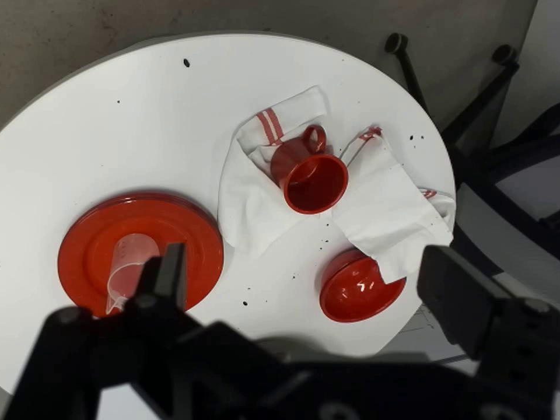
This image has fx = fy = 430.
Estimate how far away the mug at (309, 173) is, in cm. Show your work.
Physical size: about 11.5 cm
Edge pixels: (289, 140), (329, 207)
Size in pixels = sqrt((329 - 289)^2 + (207 - 140)^2) = 78 px
Depth = focal length * physical size / size in pixels = 430 * 11.5 / 78 = 63.4 cm
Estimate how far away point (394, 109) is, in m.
0.638
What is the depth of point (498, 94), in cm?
150.3
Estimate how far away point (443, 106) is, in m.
1.549
